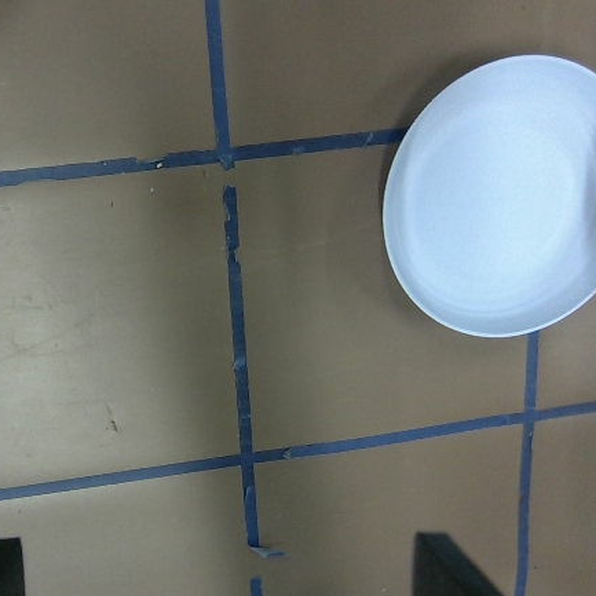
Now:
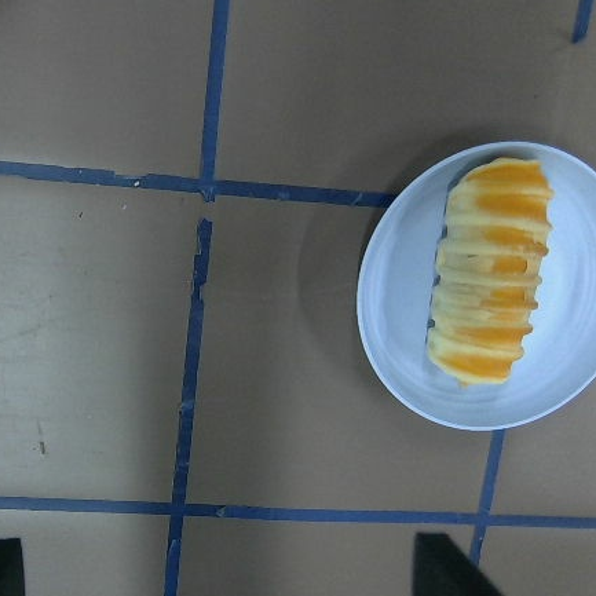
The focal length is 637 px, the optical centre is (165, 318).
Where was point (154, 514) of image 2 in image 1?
[227, 466]
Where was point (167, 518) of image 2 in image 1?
[238, 468]
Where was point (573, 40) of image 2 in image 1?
out of view
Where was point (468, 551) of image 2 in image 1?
[521, 447]
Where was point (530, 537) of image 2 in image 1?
[577, 424]
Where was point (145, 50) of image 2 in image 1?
[144, 36]
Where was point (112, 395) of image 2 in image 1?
[170, 366]
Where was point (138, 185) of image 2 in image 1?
[161, 166]
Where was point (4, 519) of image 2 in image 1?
[91, 497]
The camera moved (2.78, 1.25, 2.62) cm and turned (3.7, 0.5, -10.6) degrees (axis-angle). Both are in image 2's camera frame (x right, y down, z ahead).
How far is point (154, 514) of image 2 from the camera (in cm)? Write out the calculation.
Same point in image 1: (227, 466)
Lens distortion: small
Corrected for the turn = (227, 466) rotated by (-3.7, -0.5, 10.6) degrees = (190, 518)
Disparity in x = 190 - 154 = 36 px
Pixels from centre = 190 - 165 = 25 px
Depth = (focal length * move right - pixels from centre * move ahead) / disparity = (637 * 2.78 - 25 * 2.62) / 36 = (1770.86 - 65.5) / 36 = 1705.36 / 36 = 47.4 cm
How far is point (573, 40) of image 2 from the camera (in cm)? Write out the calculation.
Same point in image 1: out of view, so can't triangulate
Depth ≈ 42.7 cm
